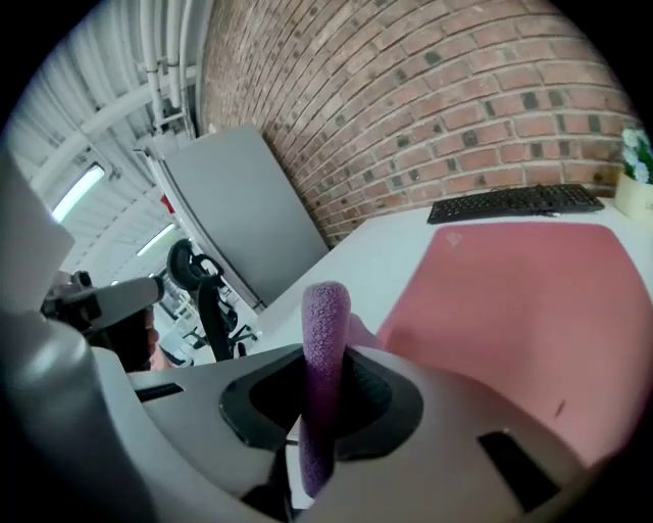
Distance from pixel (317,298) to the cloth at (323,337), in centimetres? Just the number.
2.3
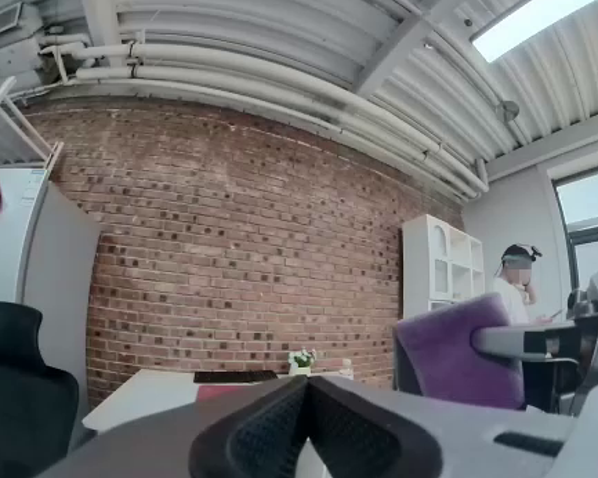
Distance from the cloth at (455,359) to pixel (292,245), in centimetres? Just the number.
120.3
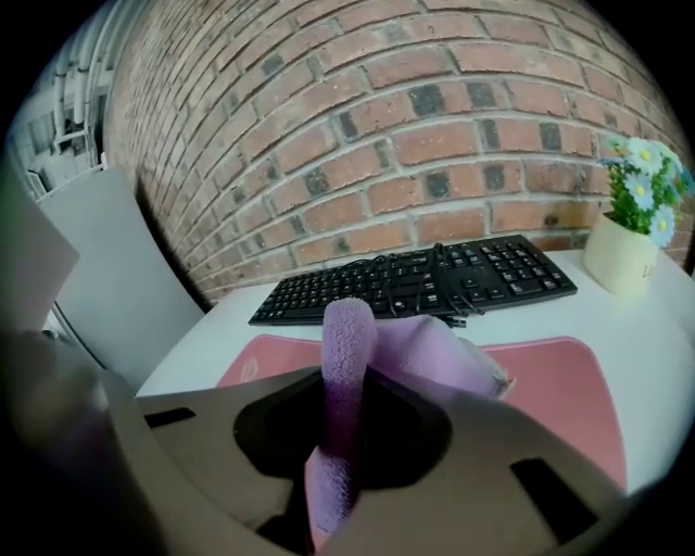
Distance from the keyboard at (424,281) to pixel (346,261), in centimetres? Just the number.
17.0
